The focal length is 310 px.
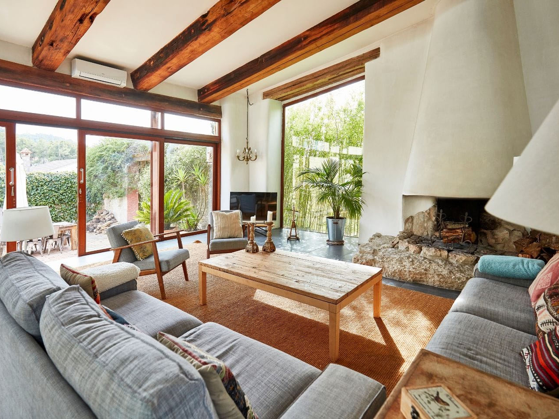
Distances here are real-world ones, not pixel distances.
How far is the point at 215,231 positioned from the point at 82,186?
222cm

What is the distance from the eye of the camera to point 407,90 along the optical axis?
15.0 feet

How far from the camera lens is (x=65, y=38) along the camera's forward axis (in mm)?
3484

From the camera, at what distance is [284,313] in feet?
9.29

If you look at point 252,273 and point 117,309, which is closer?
point 117,309

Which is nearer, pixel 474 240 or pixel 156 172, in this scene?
pixel 474 240

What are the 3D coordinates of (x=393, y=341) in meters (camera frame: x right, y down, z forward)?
(0.87, 1.00, 2.33)

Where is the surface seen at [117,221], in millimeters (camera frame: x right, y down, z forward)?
(-2664, 205, 5253)

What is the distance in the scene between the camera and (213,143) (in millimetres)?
6653

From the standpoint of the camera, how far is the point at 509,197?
18.2 inches

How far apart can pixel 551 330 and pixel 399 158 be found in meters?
3.65

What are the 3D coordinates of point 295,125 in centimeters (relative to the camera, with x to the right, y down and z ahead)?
(35, -185, 687)

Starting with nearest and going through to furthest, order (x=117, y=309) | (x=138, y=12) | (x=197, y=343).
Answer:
(x=197, y=343) → (x=117, y=309) → (x=138, y=12)

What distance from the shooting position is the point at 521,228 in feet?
12.3

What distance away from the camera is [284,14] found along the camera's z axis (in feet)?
12.2

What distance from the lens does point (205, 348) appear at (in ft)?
5.06

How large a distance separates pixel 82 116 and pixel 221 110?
2678 millimetres

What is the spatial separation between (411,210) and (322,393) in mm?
3901

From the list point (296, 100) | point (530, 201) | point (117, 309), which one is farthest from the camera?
point (296, 100)

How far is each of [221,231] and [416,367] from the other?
3389 mm

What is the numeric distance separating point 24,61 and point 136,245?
312 cm

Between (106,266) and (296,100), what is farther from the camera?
(296,100)

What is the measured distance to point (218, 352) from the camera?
4.91 feet
